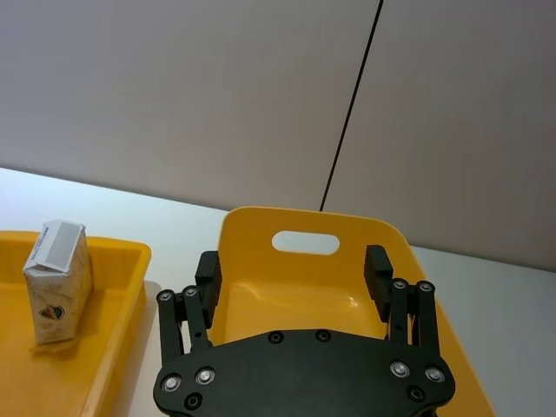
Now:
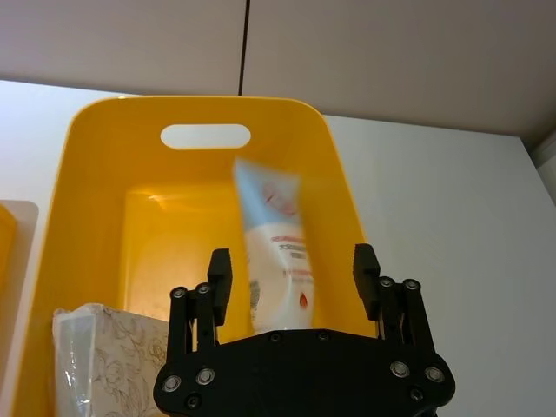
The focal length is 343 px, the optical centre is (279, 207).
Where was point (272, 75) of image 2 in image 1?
[345, 205]
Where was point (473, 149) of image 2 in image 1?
[521, 280]
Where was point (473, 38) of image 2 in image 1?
[508, 187]
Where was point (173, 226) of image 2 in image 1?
[266, 315]
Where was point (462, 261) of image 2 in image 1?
[532, 382]
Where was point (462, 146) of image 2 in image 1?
[510, 276]
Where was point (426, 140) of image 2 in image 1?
[476, 268]
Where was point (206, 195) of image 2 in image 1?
[293, 294]
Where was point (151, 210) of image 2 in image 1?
[249, 300]
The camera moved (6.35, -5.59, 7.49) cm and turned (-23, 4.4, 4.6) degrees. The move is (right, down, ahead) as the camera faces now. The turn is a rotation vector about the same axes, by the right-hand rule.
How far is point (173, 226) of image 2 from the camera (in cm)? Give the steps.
In image 1: (266, 315)
Lens distortion: small
Corrected for the turn = (266, 315) rotated by (23, -4.4, -4.6) degrees = (243, 176)
Shift in x = 243 - 173 = 70 px
Pixels from centre = 243 - 279 = -36 px
Depth = (focal length * move right - pixels from centre * move ahead) / shift = (343 * 6.35 - (-36) * 7.49) / 70 = (2178.05 - (-269.64)) / 70 = 2447.69 / 70 = 35.0 cm
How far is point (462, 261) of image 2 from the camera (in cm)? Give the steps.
In image 1: (532, 382)
Lens distortion: small
Corrected for the turn = (532, 382) rotated by (23, -4.4, -4.6) degrees = (478, 211)
Shift in y = 211 - 261 = -50 px
Pixels from centre = 211 - 207 = 4 px
Depth = (focal length * move down - pixels from centre * move ahead) / shift = (343 * (-5.59) - 4 * 7.49) / (-50) = (-1917.37 - 29.96) / (-50) = -1947.33 / (-50) = 38.9 cm
